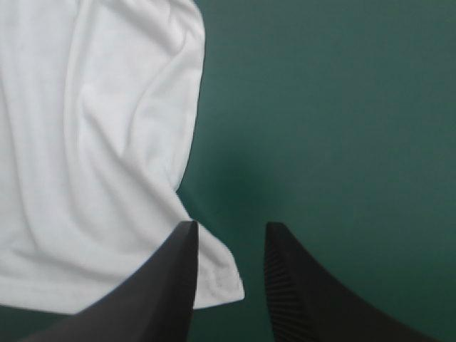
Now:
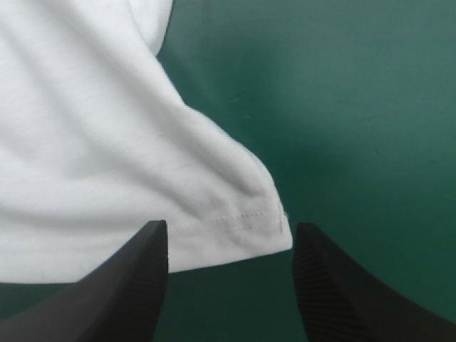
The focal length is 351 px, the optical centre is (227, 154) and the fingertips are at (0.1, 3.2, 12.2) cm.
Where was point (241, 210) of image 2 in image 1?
[216, 275]
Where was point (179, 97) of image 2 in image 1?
[186, 213]
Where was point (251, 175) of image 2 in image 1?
[222, 255]
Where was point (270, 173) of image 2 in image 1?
[232, 254]
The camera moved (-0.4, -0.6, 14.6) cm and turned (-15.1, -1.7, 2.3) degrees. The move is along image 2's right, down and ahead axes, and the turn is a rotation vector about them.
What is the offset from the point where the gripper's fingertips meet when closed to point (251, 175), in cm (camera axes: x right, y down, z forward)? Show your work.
Match in image 1: (222, 255)
Lens distortion: small
Without the rotation = (222, 255) rotated by (15.1, 1.7, -2.3) degrees = (235, 160)
Disparity in x = 235 - 251 = -16 px
Pixels from centre = 235 - 227 = 8 px
Depth = (focal length * move right - pixels from centre * move ahead) / disparity = (351 * (-0.4) - 8 * 14.6) / (-16) = (-140.4 - 116.8) / (-16) = -257.2 / (-16) = 16.1 cm
Right of the camera = (x - centre x) * depth / focal length = (251 - 227) * 16.1 / 351 = 1.1 cm
Down from the camera = (y - centre y) * depth / focal length = (175 - 154) * 16.1 / 351 = 1.0 cm
Offset = (right, down, depth) - fingertips = (1.1, 1.0, 16.1) - (0.1, 3.2, 12.2) = (1.0, -2.2, 3.9) cm
Between the fingers? no
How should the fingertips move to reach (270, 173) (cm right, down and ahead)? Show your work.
Match in image 1: (232, 254)
Lens distortion: small
Without the rotation = (232, 254) rotated by (15.1, 1.7, -2.3) degrees = (244, 159)
Disparity in x = 244 - 270 = -26 px
Pixels from centre = 244 - 227 = 17 px
Depth = (focal length * move right - pixels from centre * move ahead) / disparity = (351 * (-0.4) - 17 * 14.6) / (-26) = (-140.4 - 248.2) / (-26) = -388.6 / (-26) = 14.9 cm
Right of the camera = (x - centre x) * depth / focal length = (270 - 227) * 14.9 / 351 = 1.8 cm
Down from the camera = (y - centre y) * depth / focal length = (173 - 154) * 14.9 / 351 = 0.8 cm
Offset = (right, down, depth) - fingertips = (1.8, 0.8, 14.9) - (0.1, 3.2, 12.2) = (1.7, -2.4, 2.7) cm
Between the fingers? no
